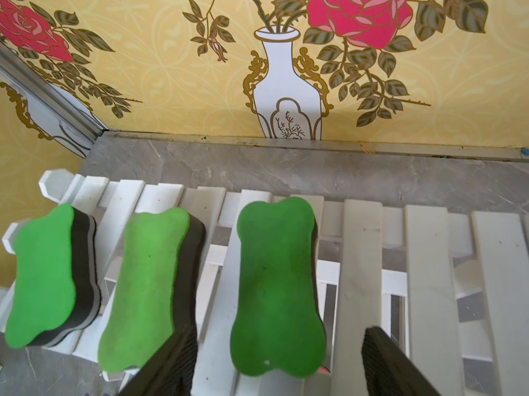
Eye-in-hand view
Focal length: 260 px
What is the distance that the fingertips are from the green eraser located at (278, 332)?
9 millimetres
